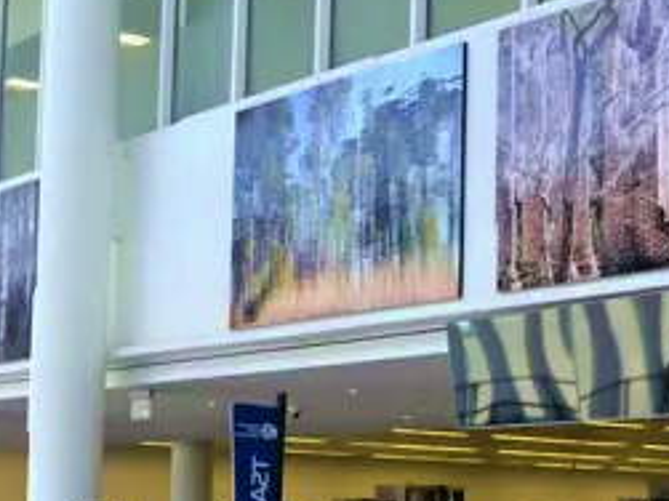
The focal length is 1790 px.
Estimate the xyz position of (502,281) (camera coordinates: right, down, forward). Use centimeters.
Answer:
(129, 24, 1377)

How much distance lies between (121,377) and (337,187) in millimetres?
4265

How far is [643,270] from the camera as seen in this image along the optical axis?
1255 centimetres

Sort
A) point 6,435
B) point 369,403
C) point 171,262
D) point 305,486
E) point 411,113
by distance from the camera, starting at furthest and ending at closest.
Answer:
point 305,486 > point 6,435 > point 369,403 > point 171,262 > point 411,113

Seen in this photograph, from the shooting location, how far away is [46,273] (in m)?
18.2

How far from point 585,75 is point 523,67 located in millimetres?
715

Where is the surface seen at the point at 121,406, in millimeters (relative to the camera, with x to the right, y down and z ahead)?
(-2473, 1808, 20681)

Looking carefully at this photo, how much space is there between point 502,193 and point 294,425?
41.3ft

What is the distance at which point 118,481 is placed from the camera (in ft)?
140

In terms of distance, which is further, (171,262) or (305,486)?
(305,486)

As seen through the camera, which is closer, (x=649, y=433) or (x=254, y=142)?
(x=254, y=142)

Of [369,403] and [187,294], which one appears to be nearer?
[187,294]

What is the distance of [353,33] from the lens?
16.3 meters

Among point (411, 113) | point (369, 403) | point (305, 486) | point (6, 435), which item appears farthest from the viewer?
point (305, 486)

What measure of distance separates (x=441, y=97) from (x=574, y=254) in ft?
7.14

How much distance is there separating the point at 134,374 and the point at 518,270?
621 cm

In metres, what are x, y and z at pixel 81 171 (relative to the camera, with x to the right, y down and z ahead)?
(-2.56, -0.79, 18.18)

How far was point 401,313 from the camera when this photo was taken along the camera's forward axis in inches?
584

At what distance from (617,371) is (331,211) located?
3.85 metres

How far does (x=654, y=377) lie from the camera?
12222mm

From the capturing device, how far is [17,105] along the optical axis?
21532mm

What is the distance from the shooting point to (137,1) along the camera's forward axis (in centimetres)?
1957

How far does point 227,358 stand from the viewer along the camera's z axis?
17.5 metres
